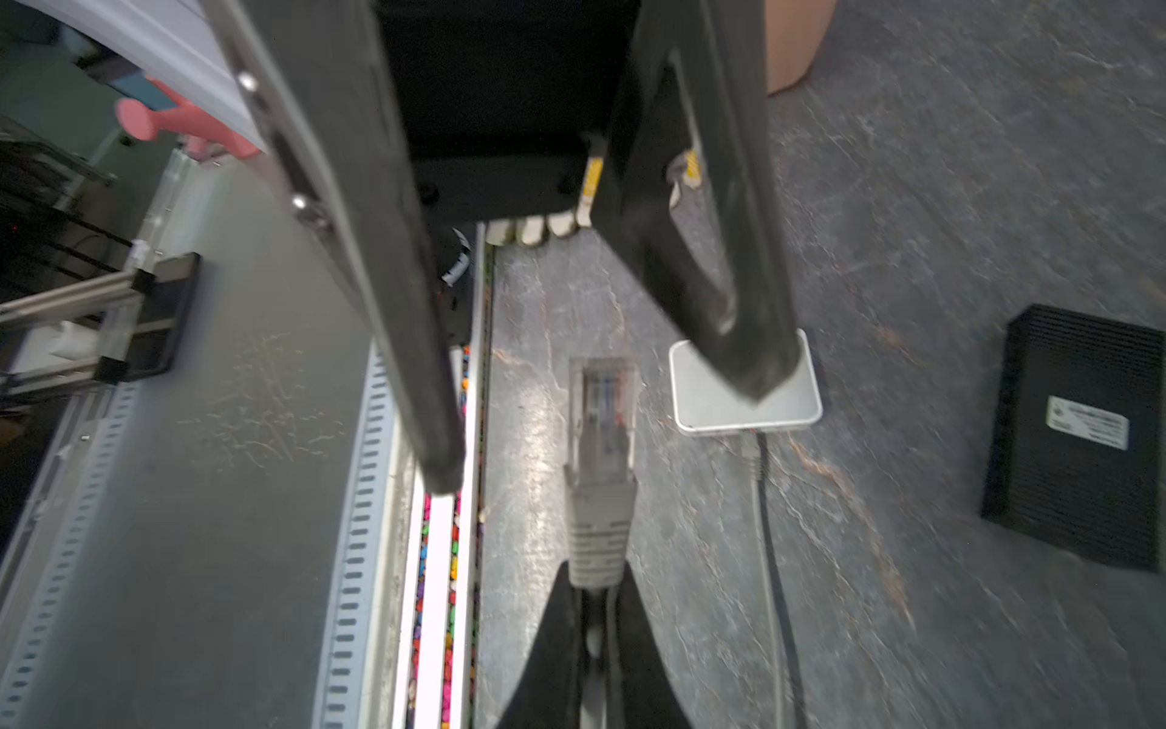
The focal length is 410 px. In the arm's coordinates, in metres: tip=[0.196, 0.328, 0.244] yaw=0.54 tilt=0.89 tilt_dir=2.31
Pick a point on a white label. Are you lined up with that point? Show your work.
White label: at (1075, 418)
Where the gripper would land if lowered vertically: (659, 549)
Offset right in the image ≈ 0.262 m
Offset up in the image ≈ 0.071 m
Image right, in the arm's axes = (cos(yaw), sin(yaw)) = (cos(0.54), sin(0.54)) = (0.858, 0.514)
Image up, in the arm's axes = (-sin(yaw), cos(yaw)) = (-0.514, 0.858)
Move = offset right × image right + offset up × image up = 0.262 × (0.858, 0.514) + 0.071 × (-0.514, 0.858) = (0.188, 0.196) m
Goal = tip + move = (0.196, 0.328) + (0.188, 0.196) = (0.384, 0.524) m
Distance to move = √(0.188² + 0.196²) = 0.272 m
Lined up (within 0.02 m)? 0.272 ≥ 0.02, so no
